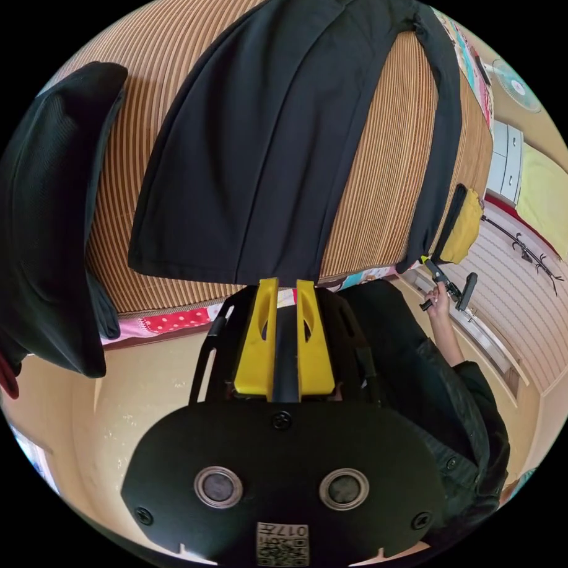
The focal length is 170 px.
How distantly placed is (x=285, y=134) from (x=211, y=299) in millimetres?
231

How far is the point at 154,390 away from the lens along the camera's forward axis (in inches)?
26.75

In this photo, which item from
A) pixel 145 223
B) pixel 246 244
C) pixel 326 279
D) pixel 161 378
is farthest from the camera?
pixel 161 378

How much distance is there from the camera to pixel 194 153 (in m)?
0.124

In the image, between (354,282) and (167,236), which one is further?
(354,282)

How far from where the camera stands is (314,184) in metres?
0.198

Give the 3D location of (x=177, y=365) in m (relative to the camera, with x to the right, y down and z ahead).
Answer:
(-0.607, 0.457, 0.820)

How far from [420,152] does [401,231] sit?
196 millimetres

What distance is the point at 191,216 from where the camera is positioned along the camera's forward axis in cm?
16.0

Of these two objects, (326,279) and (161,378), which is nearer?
(326,279)

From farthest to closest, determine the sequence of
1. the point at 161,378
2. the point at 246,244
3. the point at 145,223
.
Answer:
1. the point at 161,378
2. the point at 246,244
3. the point at 145,223

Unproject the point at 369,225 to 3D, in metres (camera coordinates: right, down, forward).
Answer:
(0.161, -0.112, 0.295)

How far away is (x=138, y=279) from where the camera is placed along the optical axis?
0.173 metres

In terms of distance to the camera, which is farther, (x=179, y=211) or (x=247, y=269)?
(x=247, y=269)

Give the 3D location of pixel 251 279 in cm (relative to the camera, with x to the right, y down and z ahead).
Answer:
(-4.6, -0.6, 24.4)

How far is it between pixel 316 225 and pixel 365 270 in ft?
0.676

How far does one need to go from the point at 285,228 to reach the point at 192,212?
4.40 inches

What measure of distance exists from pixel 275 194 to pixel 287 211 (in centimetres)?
2.6

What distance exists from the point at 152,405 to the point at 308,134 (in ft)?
3.824

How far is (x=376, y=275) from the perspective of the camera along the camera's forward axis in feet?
1.356

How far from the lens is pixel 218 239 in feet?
0.614

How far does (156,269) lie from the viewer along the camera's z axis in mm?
174

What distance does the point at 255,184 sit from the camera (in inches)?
6.66
